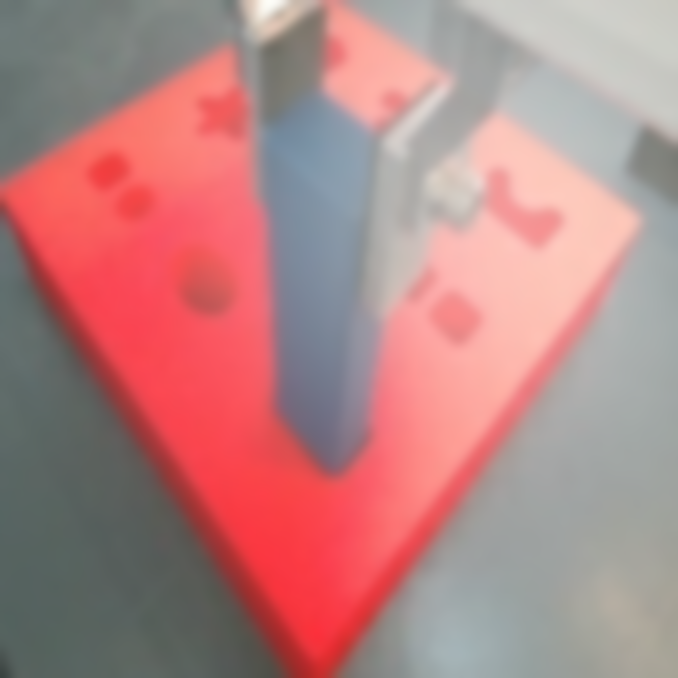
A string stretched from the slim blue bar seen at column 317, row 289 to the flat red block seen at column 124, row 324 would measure 12 centimeters.
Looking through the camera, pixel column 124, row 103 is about 36 centimeters away.
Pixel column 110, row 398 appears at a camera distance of 26 centimeters.
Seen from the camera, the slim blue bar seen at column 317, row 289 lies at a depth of 15 centimeters.
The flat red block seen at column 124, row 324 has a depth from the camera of 23 centimeters.
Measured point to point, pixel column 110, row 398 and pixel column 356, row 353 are 15 centimeters apart.
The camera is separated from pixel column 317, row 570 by 19 centimeters.
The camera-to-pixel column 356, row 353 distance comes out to 16 centimeters.
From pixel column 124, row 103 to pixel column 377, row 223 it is 30 centimeters.
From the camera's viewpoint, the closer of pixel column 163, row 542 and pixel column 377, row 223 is pixel column 377, row 223.
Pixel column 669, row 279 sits 33 centimeters from the camera.
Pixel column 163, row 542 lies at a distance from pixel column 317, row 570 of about 8 centimeters.
